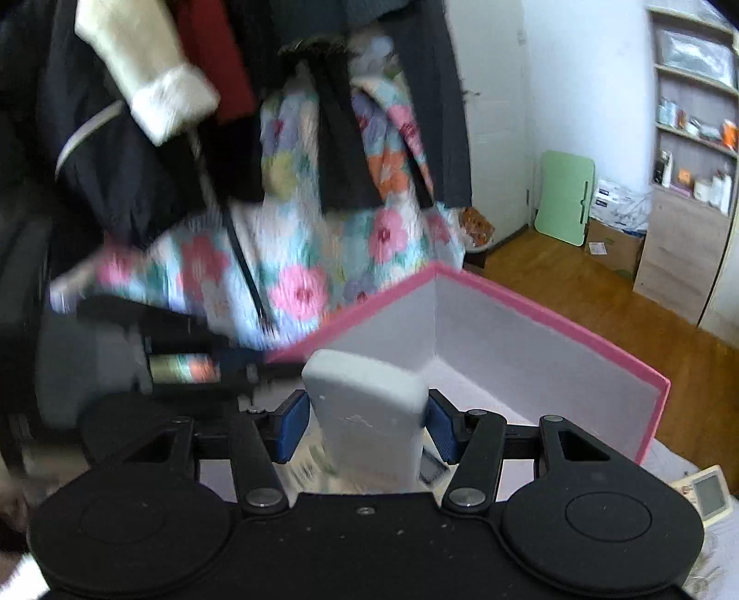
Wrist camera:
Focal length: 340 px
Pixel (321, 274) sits 33.1 inches from the camera.
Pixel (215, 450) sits 3.4 inches from the camera.
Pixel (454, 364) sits 12.6 inches from the camera.
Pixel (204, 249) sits 29.0 inches from the camera.
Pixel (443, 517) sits 2.1 inches from the camera.
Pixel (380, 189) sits 37.9 inches from the camera.
